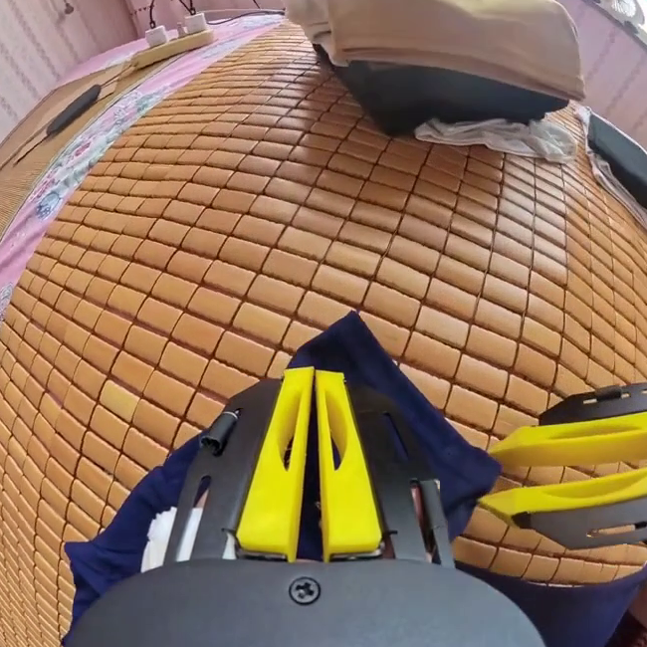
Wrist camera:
> checking depth order, the spot at pixel [274, 351] or the spot at pixel [498, 233] nearer the camera?
Of the spot at pixel [274, 351] and the spot at pixel [498, 233], the lower depth value goes to the spot at pixel [274, 351].
> depth from camera for the spot at pixel [351, 123]
Roughly is fine.
The distance between the camera and the spot at pixel [351, 123] comes out to 246 millimetres.
> Estimate depth: the spot at pixel [498, 162]. Roughly is fine.
The spot at pixel [498, 162] has a depth from the camera of 232 millimetres.
> How far does the camera sit from the spot at pixel [291, 322]? Roughly is fine.
The spot at pixel [291, 322] appears at a camera distance of 178 millimetres.
> what depth is the spot at pixel [110, 493] at
Roughly is fine.
From where the picture was taken, the spot at pixel [110, 493] is about 138 millimetres away.
